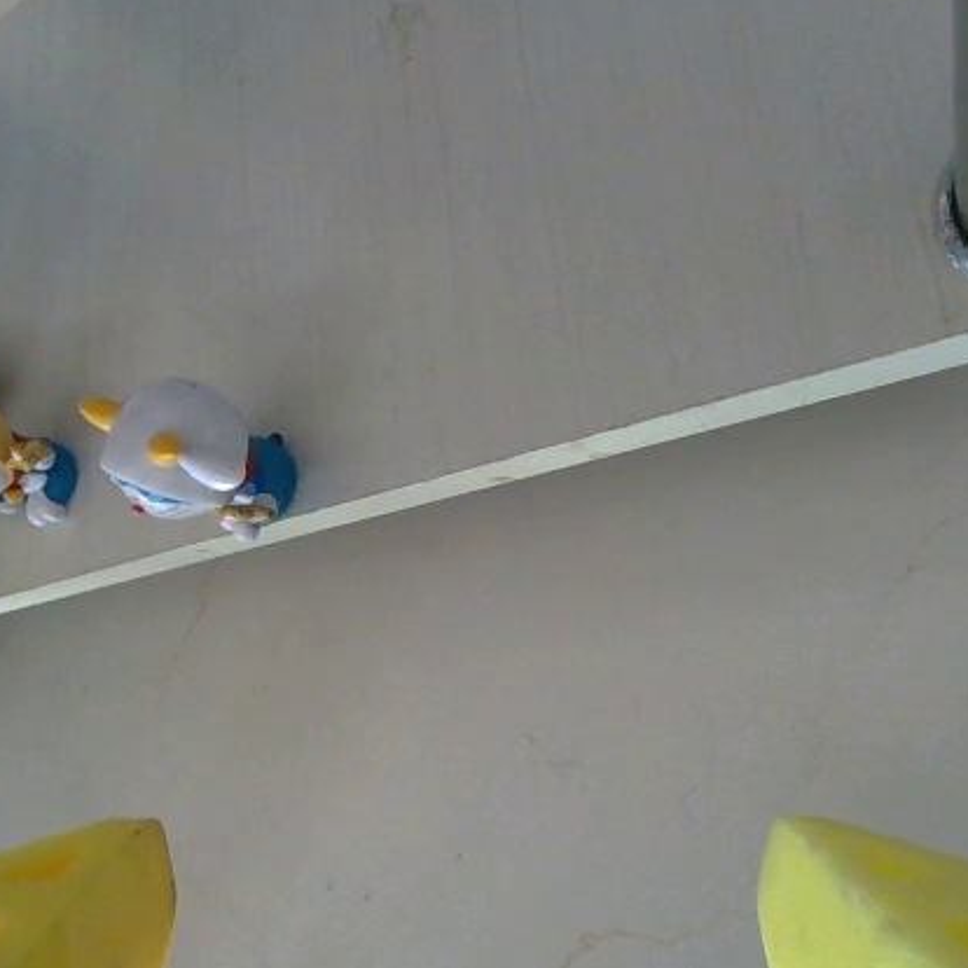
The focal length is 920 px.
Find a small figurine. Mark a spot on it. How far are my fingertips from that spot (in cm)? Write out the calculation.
Where the fingertips would meet: at (467, 864), depth ≈ 9.4 cm
Small figurine: at (181, 454), depth ≈ 17.3 cm
Ahead = object depth - fingertip depth = 17.3 - 9.4 = 7.9 cm
Right of the fingertips ≈ -5.3 cm
Down from the fingertips ≈ -4.9 cm
Distance = √(ahead² + right² + down²) = √(7.9² + (-5.3)² + (-4.9)²) = 10.7 cm
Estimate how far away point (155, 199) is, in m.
0.250
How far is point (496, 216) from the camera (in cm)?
19.0
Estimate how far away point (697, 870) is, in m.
0.215
